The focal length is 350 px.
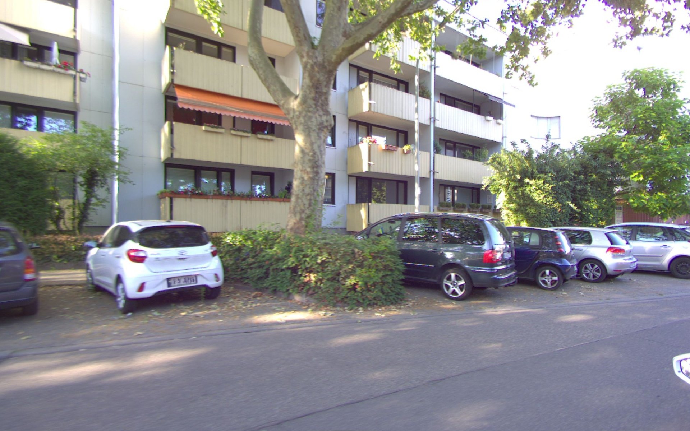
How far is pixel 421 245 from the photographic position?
7.73 m

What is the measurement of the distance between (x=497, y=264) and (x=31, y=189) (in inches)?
514

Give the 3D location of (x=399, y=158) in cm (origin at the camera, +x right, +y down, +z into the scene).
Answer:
(260, -287, 1784)

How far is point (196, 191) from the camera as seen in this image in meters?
13.7

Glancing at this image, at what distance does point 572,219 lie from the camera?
672 inches

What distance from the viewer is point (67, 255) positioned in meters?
9.97

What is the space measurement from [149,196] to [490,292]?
523 inches

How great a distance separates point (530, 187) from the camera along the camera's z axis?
16056 millimetres

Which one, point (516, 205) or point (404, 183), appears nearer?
point (516, 205)

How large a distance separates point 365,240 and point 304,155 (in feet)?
7.48

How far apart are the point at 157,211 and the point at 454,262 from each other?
1253 centimetres

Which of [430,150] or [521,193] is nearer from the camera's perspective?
[521,193]

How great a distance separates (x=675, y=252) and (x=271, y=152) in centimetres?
1487

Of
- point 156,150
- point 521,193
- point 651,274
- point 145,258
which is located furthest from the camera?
point 521,193

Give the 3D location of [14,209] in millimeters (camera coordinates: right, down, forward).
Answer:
(-9496, -225, 10098)

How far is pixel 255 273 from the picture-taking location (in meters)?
7.58

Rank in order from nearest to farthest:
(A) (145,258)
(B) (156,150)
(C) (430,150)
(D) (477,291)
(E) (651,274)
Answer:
(A) (145,258), (D) (477,291), (E) (651,274), (B) (156,150), (C) (430,150)

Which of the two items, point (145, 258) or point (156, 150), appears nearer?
point (145, 258)

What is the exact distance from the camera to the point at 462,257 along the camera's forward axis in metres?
7.21

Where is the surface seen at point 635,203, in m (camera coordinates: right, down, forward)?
(13.93, -0.69, 17.10)

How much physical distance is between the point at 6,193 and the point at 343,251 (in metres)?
10.2

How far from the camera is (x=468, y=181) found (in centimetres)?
2108

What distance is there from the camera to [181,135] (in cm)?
1356
